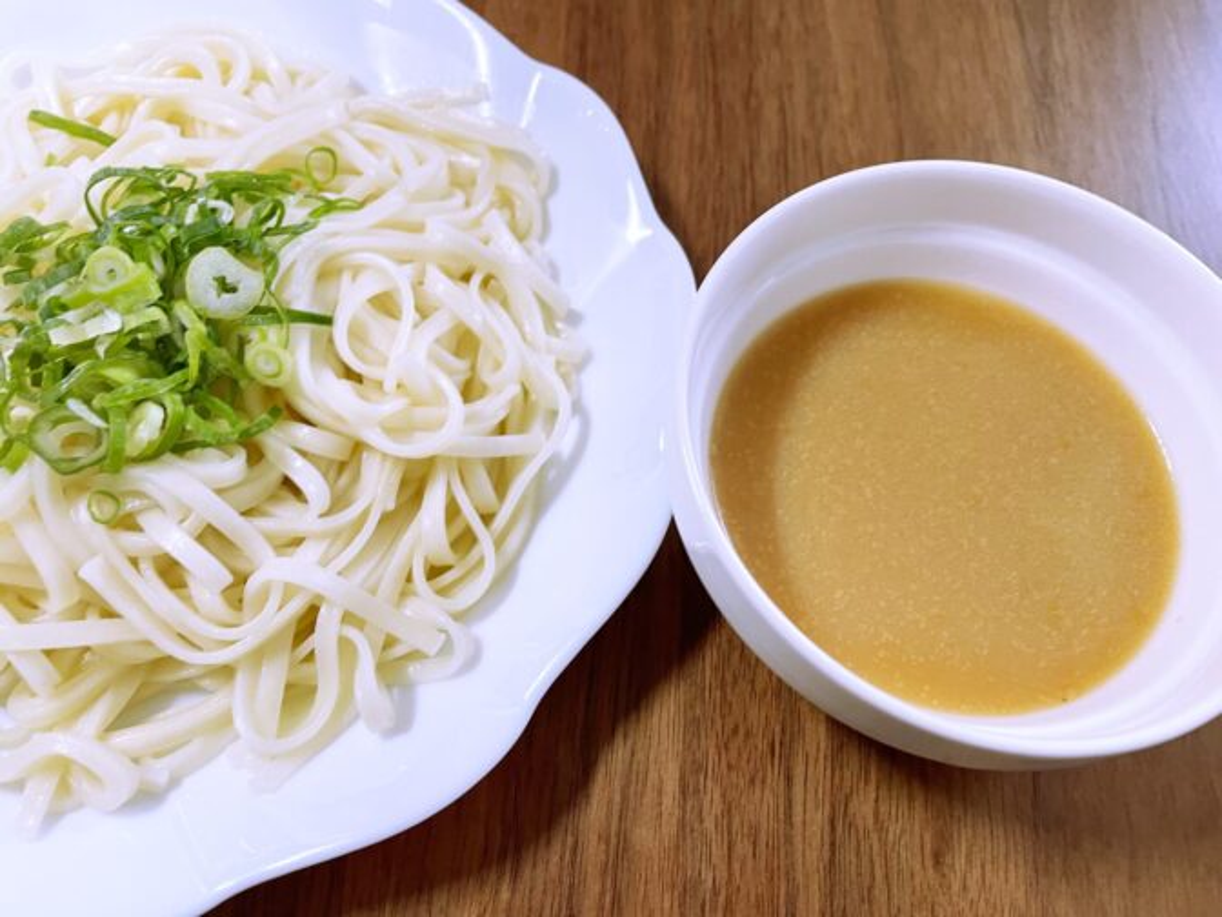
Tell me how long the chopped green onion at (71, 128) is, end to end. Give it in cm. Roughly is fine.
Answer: 2
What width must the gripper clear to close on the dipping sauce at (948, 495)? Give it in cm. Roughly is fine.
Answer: 10
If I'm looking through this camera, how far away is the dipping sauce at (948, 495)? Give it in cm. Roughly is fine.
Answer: 30
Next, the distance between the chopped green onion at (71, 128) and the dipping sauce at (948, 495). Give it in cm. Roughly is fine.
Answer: 23
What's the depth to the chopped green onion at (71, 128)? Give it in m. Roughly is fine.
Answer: 0.38
